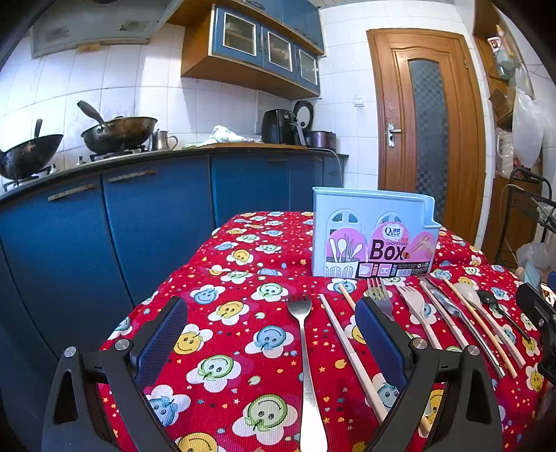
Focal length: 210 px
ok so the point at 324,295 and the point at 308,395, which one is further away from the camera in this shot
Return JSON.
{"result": "point at 324,295"}
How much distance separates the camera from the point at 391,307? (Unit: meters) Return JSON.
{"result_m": 0.193}
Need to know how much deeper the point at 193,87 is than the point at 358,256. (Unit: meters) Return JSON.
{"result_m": 0.742}
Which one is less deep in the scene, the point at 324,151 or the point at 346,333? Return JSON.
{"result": "point at 346,333"}
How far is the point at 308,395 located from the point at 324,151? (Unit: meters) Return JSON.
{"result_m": 1.392}
